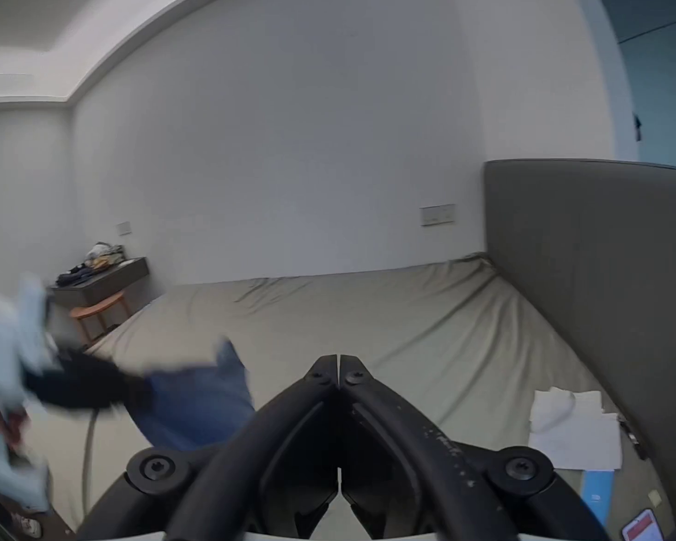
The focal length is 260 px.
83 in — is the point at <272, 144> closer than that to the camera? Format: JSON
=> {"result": true}
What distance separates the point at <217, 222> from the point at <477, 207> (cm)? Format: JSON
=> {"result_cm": 145.9}
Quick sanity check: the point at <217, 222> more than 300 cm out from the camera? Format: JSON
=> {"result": false}
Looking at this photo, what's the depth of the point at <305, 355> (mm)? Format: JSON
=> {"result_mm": 815}
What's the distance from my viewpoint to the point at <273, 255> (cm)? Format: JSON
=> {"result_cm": 147.0}
